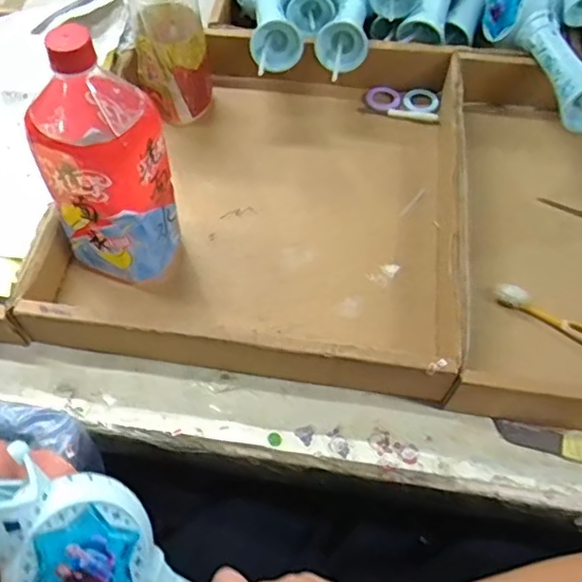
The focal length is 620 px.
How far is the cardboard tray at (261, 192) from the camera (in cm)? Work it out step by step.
Endpoints: (12, 310), (465, 310)
Actual size: about 42.5 cm
Size in pixels = 465 - 12 = 453 px
Depth = focal length * actual size / size in pixels = 620 * 42.5 / 453 = 58.2 cm
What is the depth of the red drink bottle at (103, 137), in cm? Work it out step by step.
Endpoints: (53, 29), (156, 280)
Actual size: about 21.1 cm
Size in pixels = sqrt((156 - 53)^2 + (280 - 29)^2) = 271 px
Depth = focal length * actual size / size in pixels = 620 * 21.1 / 271 = 48.3 cm
